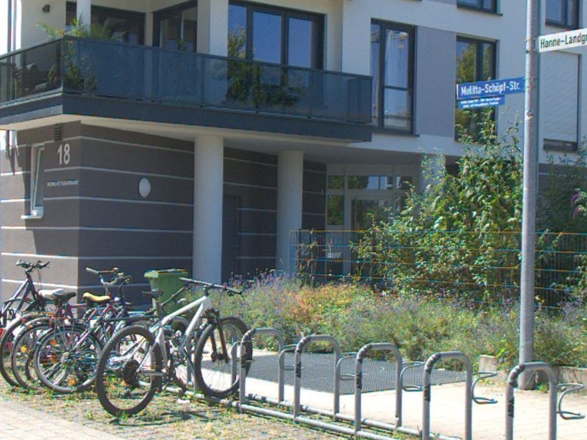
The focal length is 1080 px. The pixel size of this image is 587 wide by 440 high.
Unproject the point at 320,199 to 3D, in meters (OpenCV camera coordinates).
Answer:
(0.67, -0.50, 27.27)

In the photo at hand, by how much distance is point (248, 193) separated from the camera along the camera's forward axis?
24.0 m

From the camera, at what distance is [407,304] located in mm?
12947

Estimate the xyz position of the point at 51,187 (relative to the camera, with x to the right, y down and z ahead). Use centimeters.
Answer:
(-448, -59, 1958)

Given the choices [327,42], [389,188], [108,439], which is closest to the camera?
[108,439]

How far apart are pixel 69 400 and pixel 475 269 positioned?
6731 mm

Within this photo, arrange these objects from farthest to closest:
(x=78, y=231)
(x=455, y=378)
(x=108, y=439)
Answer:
(x=78, y=231) > (x=455, y=378) > (x=108, y=439)

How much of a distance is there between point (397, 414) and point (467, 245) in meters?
6.15

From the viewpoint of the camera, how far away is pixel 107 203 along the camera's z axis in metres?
19.3

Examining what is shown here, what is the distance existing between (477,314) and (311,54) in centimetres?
1158

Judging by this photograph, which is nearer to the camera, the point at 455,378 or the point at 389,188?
the point at 455,378

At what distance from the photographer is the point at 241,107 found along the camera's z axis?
2115 centimetres

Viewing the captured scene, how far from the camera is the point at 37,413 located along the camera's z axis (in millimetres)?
8542

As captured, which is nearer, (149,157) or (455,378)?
(455,378)

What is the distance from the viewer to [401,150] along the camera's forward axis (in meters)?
25.2

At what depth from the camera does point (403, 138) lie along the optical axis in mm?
23590

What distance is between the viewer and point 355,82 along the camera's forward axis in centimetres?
2248

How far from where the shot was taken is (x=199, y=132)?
20.9 metres

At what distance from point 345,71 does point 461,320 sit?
34.6 feet

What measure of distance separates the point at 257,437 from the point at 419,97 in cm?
1694

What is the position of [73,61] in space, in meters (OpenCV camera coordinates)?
(-3.74, -2.58, 18.11)

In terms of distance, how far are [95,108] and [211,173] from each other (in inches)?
133
